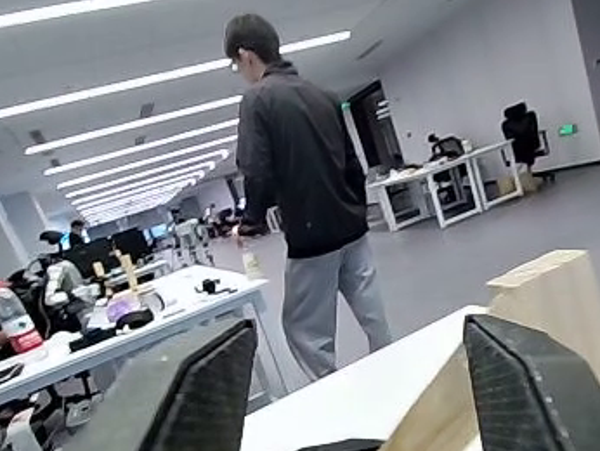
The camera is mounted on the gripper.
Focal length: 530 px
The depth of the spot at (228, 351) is 85 millimetres.
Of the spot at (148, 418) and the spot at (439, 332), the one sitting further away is the spot at (439, 332).
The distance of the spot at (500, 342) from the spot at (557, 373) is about 12 millimetres.
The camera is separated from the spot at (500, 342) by 78 millimetres.
